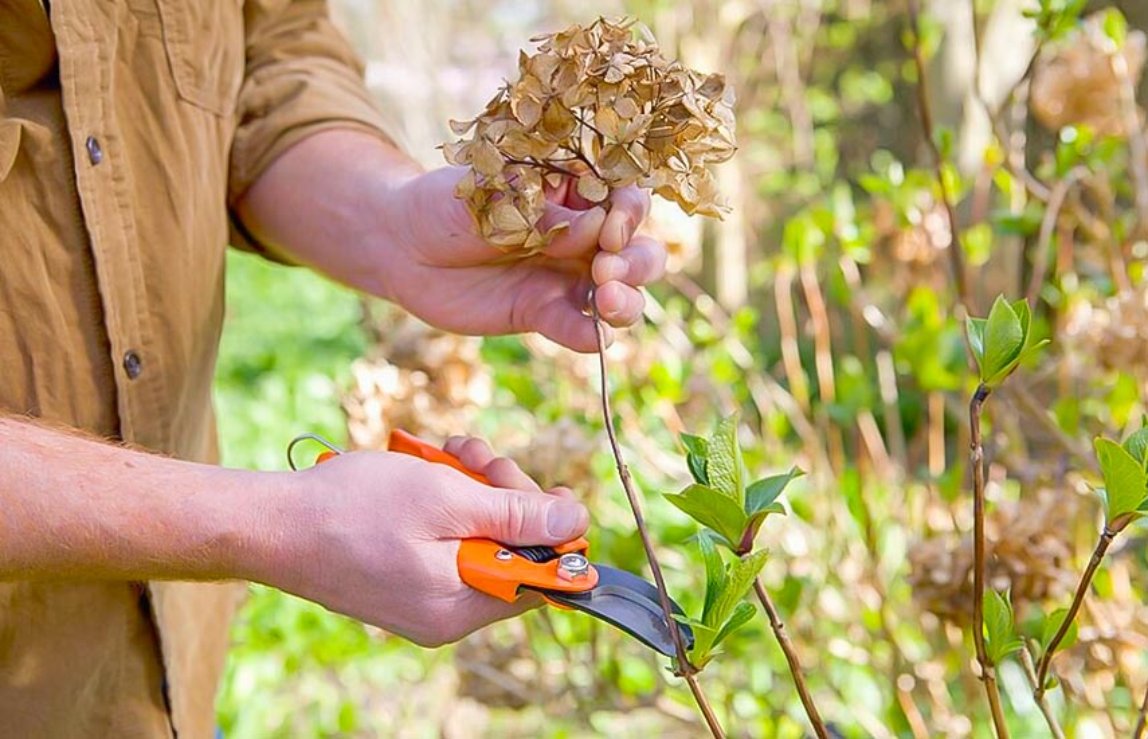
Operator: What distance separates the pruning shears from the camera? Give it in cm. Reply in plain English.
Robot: Looks like 90.5 centimetres.
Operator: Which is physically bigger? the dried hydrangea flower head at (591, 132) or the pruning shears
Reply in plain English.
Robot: That's the pruning shears.
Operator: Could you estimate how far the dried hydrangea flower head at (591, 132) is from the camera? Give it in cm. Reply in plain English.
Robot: Roughly 93.8 centimetres.
